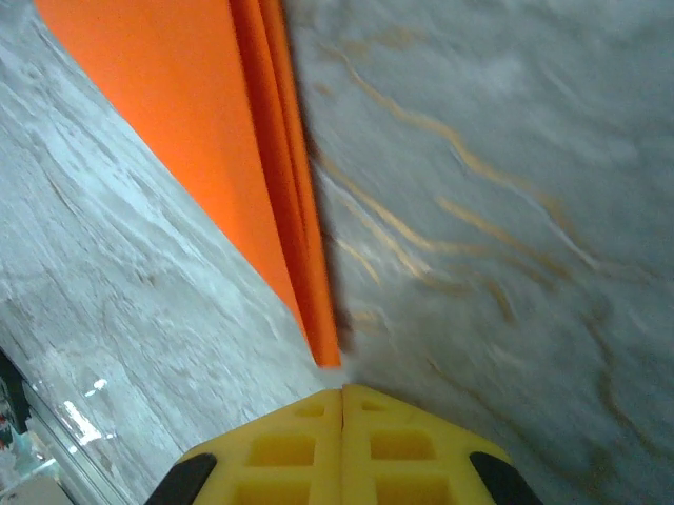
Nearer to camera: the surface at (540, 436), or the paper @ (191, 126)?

The surface at (540, 436) is in front.

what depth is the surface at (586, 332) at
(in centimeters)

Roughly 6.1 cm.

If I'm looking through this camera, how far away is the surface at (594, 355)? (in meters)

That's 0.061 m.

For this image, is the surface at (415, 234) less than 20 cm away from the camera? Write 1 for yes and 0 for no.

1

